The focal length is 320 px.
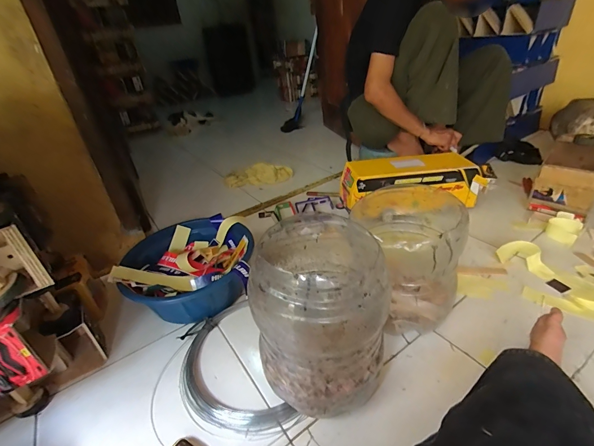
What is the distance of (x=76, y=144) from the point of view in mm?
865

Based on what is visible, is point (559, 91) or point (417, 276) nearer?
point (417, 276)

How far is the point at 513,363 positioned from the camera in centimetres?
60.0

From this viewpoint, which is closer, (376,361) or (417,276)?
(376,361)

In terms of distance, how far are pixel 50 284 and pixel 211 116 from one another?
2.344 metres

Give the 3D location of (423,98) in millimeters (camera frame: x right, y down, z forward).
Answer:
(426, -418, 1067)

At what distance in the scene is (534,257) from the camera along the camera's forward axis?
2.854 ft

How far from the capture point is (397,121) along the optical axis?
3.584ft

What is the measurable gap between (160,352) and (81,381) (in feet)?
0.566

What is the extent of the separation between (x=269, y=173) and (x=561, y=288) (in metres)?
1.127

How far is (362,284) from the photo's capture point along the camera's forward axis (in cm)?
45.0

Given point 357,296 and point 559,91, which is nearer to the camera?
point 357,296

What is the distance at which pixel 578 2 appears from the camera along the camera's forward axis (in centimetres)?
146.5

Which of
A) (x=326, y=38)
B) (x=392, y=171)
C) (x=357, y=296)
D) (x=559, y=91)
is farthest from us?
(x=326, y=38)

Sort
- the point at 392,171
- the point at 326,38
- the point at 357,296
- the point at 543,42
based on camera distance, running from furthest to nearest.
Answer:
the point at 326,38, the point at 543,42, the point at 392,171, the point at 357,296

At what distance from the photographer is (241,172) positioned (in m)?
1.517

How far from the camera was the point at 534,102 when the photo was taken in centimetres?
168.1

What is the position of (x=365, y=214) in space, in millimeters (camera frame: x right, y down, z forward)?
(179, -22, 832)

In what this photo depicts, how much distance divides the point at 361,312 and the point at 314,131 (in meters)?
1.721

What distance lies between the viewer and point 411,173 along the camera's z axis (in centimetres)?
103.3

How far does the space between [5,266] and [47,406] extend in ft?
1.097

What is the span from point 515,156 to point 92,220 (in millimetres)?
1691

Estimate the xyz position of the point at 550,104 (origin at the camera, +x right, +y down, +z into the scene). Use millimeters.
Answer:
(1335, -621, 1671)
